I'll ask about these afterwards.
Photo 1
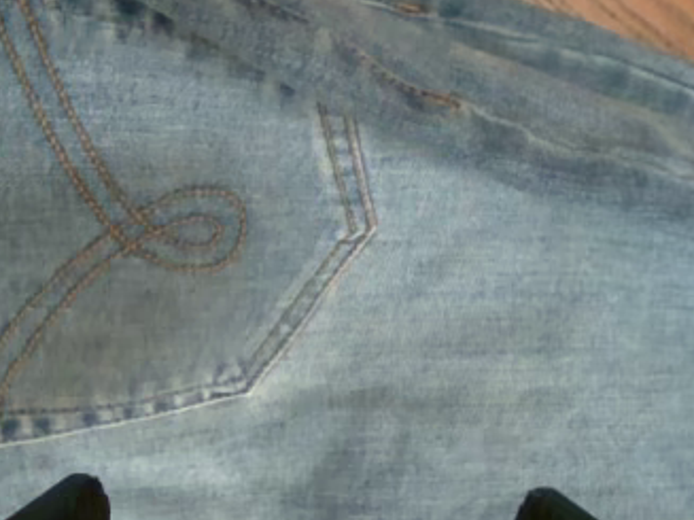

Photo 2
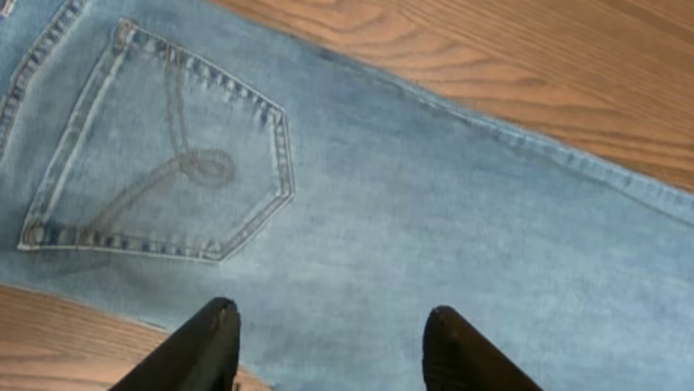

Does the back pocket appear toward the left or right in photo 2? Left.
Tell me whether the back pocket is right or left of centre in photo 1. Left.
